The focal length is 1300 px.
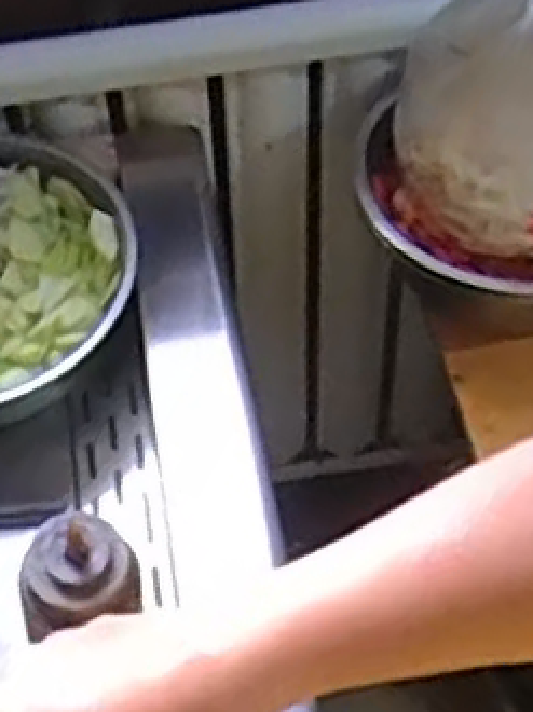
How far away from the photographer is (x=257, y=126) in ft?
3.538

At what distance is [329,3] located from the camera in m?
1.021

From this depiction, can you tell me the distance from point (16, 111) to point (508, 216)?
38.1 cm

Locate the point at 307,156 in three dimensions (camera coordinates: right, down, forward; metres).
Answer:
(0.036, -0.172, 1.121)

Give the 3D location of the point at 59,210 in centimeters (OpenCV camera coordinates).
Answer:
(-15.5, -10.8, 96.2)

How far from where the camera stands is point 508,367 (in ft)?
3.290

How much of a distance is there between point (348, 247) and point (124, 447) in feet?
1.349

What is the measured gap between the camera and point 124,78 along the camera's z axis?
100.5 centimetres

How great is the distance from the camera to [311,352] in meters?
1.373

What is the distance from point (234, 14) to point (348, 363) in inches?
19.71

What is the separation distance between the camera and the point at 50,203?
96.2 cm

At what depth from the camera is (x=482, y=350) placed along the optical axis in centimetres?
100.9

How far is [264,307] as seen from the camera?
130.0cm

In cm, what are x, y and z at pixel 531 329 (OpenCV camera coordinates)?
(19.8, -2.2, 100.4)

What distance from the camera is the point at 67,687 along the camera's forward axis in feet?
1.738

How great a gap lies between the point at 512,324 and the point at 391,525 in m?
0.510

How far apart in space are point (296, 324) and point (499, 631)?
0.850 meters
